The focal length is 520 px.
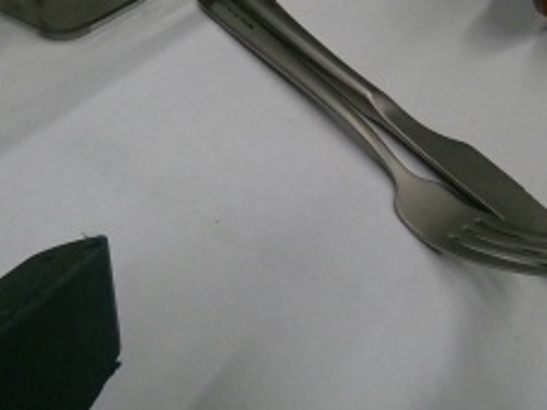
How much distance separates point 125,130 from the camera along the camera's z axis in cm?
17.9

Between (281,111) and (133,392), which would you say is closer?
(133,392)

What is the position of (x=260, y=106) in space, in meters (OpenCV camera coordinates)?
(-0.004, -0.035, 0.191)

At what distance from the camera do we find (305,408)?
120 millimetres

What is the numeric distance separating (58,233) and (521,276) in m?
0.133

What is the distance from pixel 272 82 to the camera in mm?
200

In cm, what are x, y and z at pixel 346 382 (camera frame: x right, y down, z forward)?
(1.8, 4.3, 12.5)

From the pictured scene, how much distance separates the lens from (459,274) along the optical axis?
0.481 ft

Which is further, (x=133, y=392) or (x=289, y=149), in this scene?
(x=289, y=149)

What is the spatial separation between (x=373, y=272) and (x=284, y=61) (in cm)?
9.7

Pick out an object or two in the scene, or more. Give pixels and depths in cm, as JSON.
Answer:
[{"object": "fork", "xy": [488, 226], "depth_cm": 15.2}]

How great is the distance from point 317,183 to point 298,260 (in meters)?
0.031

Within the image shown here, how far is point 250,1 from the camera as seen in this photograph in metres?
0.228

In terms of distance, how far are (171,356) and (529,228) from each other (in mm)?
110

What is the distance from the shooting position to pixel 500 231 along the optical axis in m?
0.151

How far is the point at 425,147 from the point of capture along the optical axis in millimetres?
175

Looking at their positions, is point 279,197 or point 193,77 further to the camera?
point 193,77

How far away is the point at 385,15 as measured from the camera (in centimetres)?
24.0
